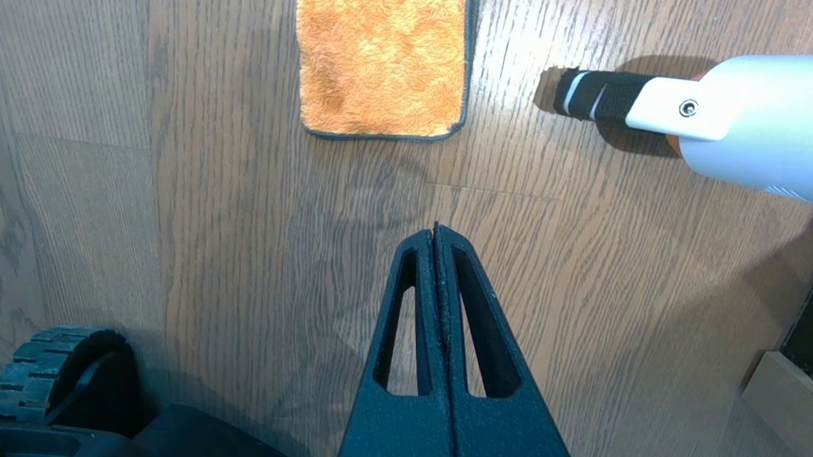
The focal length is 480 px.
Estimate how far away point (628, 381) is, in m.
0.481
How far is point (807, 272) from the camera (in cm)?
42.8
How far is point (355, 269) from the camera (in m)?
0.453
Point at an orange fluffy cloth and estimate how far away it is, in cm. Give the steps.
Pixel: (384, 40)
Edge pixels: (300, 65), (466, 65)
Apparent size = 466 - 300 = 166 px
Actual size ~ 13.1 cm
Distance = focal length * actual size / apparent size = 480 * 13.1 / 166 = 37.9 cm
